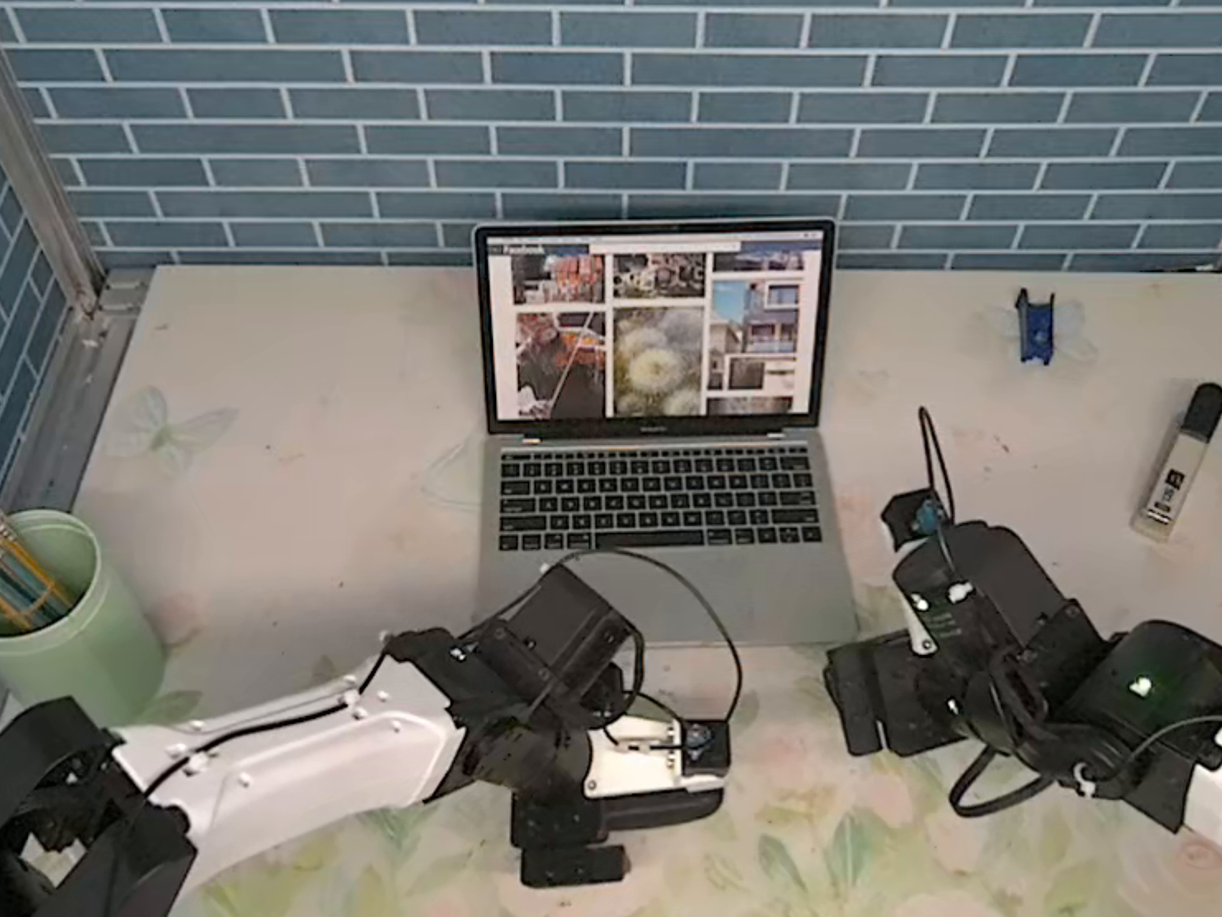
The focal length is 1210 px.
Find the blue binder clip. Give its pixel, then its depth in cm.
(1036, 312), 118.1 cm
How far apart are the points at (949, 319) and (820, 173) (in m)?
0.20
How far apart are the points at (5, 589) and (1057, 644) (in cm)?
68.5
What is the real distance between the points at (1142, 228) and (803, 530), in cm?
51.5
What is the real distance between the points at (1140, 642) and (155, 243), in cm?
100.9
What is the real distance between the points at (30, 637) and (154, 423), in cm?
34.1
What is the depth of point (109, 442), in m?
1.10
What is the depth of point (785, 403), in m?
1.09
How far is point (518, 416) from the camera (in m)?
1.08
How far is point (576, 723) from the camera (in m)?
0.75
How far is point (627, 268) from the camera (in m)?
1.01
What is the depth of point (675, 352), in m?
1.05
